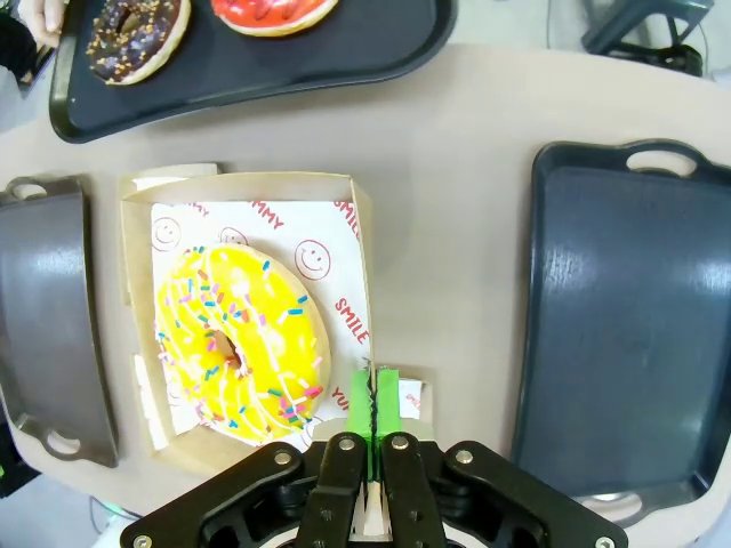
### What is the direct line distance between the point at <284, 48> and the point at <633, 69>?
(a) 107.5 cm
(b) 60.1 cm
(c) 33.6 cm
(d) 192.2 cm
c

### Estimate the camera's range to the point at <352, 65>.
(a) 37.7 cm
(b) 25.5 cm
b

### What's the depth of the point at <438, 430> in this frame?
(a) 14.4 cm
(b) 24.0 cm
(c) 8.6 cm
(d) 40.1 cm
d

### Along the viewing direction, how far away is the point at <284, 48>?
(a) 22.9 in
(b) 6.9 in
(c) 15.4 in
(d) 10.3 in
d

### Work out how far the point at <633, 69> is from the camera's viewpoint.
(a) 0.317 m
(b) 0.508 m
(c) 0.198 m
a

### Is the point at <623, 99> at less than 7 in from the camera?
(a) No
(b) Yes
a

